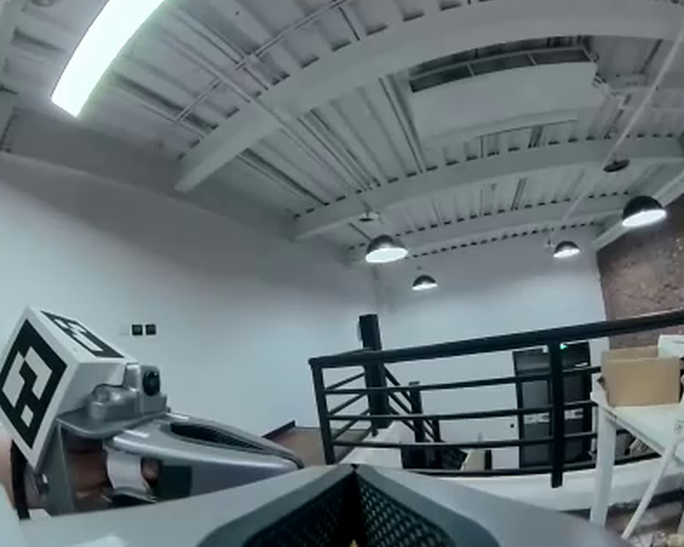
1. What's the camera's distance to the spot at pixel (252,294)?
1) 6.20 meters 2) 3.10 meters 3) 12.37 meters
2
2. Depth to the spot at pixel (551,177), please.
1) 1.63 meters 2) 0.81 meters 3) 0.41 meters 4) 3.26 meters
4
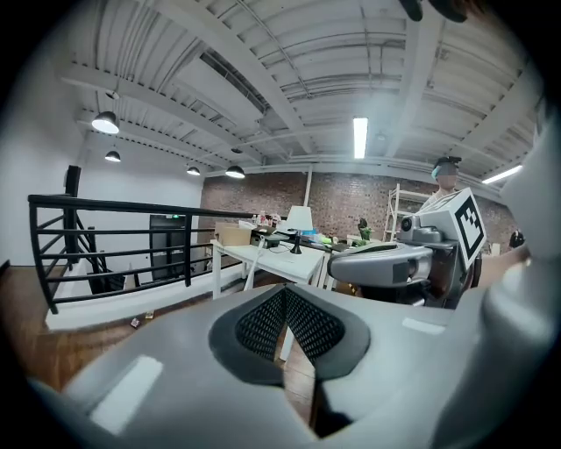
3. What's the camera's distance to the spot at pixel (262,193)?
1) 2.52 meters 2) 4.46 meters
2
4. Depth to the spot at pixel (337,217), please.
1) 4.94 meters 2) 3.34 meters
2
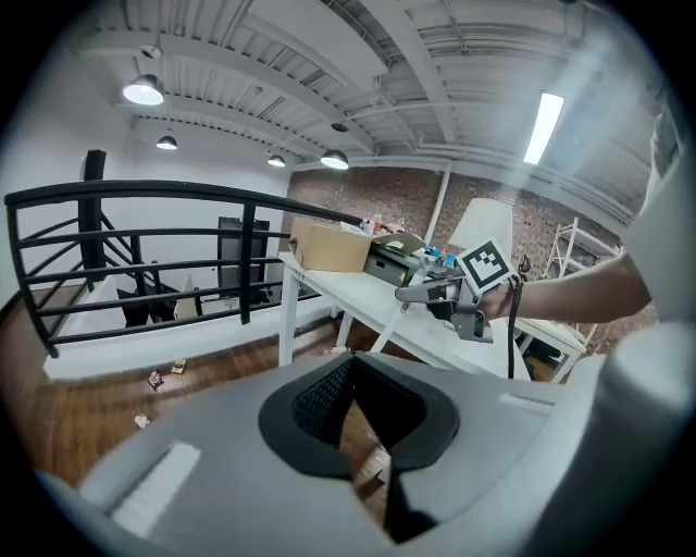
5. What's the camera's distance to the spot at pixel (389,136)?
1) 0.60 meters 2) 1.31 meters 3) 6.27 meters 4) 2.86 meters
4
6. Depth to the spot at pixel (398,251), please.
1) 0.45 meters 2) 0.64 meters
2
